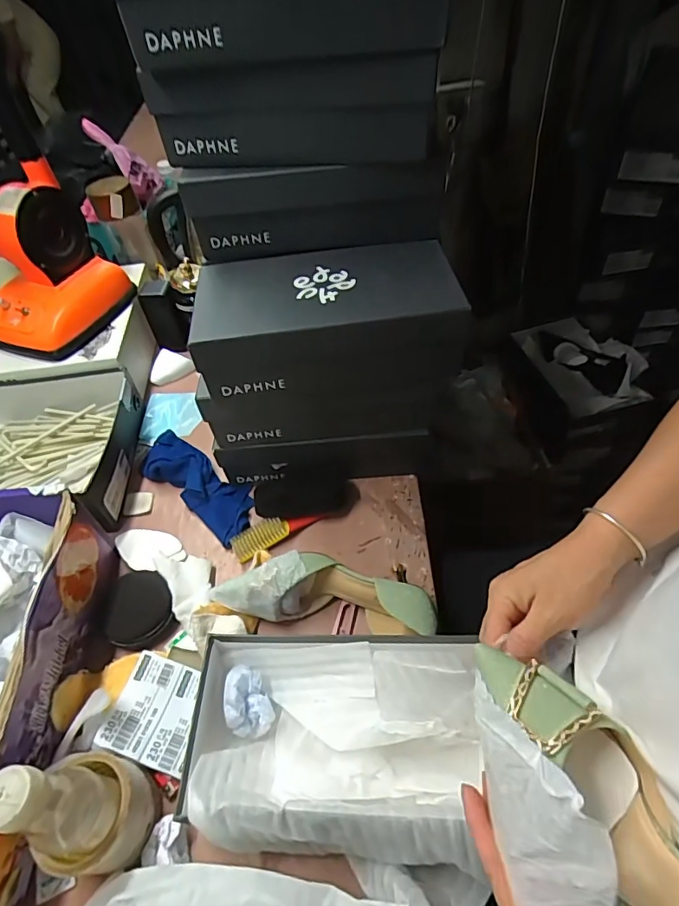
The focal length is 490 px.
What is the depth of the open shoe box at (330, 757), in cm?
46.5
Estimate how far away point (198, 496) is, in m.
0.724
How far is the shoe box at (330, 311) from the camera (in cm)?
59.0
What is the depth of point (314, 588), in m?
0.552
